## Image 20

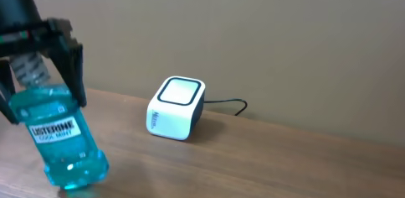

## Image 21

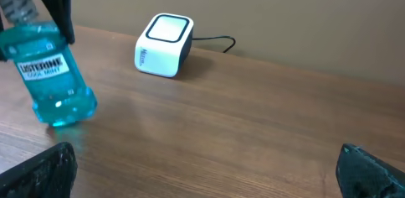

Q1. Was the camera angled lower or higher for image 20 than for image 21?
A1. higher

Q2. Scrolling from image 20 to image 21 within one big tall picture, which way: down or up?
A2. down

